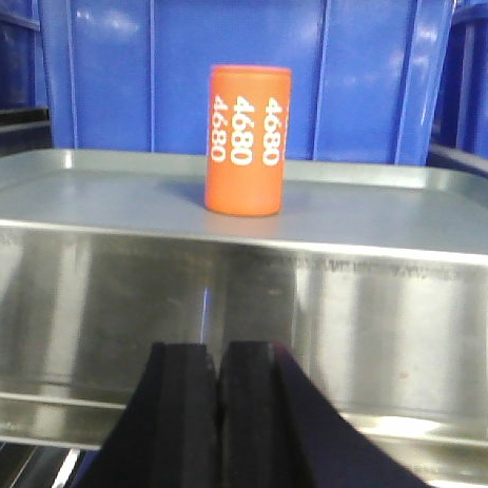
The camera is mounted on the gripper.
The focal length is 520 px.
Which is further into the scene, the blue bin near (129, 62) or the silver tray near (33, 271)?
the blue bin

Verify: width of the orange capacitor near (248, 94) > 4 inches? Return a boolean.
false

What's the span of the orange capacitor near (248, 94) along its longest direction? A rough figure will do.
3 inches

